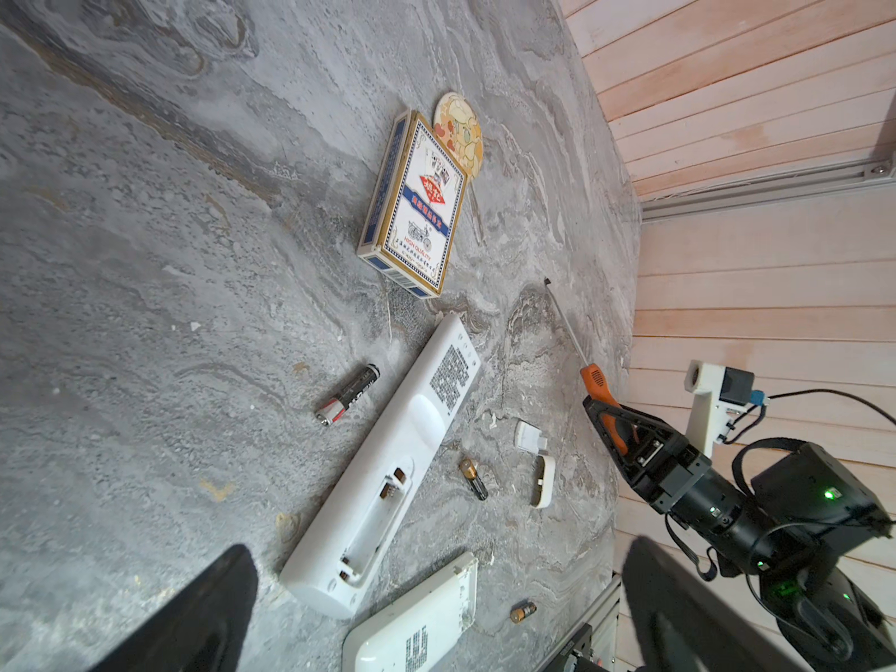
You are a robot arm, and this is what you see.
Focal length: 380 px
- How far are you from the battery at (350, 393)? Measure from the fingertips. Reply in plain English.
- The battery at (350, 393) is 5.2 inches away.
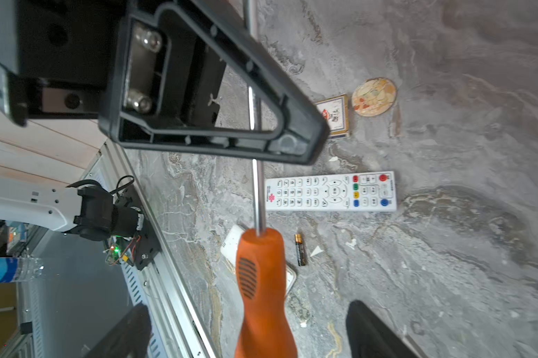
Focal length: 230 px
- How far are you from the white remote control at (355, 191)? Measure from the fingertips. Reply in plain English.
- The white remote control at (355, 191) is 10.5 inches away.
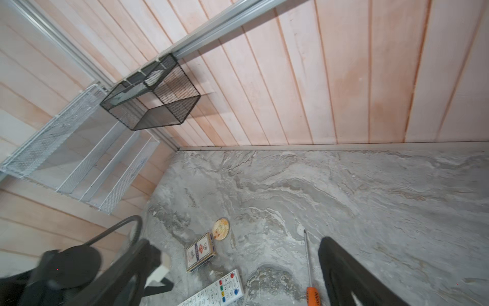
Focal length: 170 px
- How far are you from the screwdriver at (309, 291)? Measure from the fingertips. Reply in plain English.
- The screwdriver at (309, 291) is 12.8 inches away.
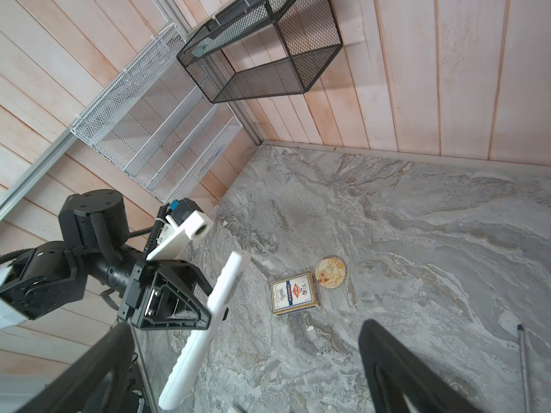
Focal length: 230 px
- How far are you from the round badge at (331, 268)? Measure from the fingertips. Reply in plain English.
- The round badge at (331, 268) is 15.2 inches away.
